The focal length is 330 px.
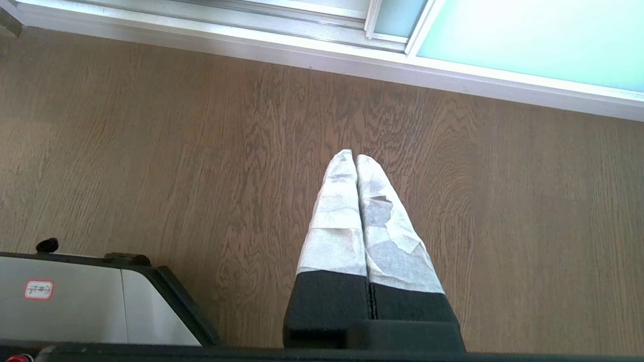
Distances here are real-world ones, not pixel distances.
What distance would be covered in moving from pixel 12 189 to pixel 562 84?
1.188 m

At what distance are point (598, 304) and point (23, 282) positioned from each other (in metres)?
1.027

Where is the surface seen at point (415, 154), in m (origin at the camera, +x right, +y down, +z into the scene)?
(0.212, -0.059, 0.737)

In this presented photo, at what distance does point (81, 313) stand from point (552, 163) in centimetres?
92.8

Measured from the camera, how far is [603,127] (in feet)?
2.556

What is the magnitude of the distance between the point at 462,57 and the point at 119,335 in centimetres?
75.4

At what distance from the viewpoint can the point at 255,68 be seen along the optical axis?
75.9 centimetres

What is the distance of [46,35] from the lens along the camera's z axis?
0.744 m

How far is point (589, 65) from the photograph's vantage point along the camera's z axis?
64.8 centimetres

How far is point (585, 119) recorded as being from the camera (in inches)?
30.67

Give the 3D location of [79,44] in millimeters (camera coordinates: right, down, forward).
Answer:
(-556, -315, 744)

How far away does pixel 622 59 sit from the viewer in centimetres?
61.9

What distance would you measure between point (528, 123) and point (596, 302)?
423 mm

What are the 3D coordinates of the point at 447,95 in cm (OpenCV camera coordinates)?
(29.7, -20.3, 76.9)

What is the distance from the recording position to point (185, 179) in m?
0.696

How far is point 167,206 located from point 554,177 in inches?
34.06

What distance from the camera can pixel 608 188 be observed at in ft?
2.467

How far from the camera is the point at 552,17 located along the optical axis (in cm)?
54.3
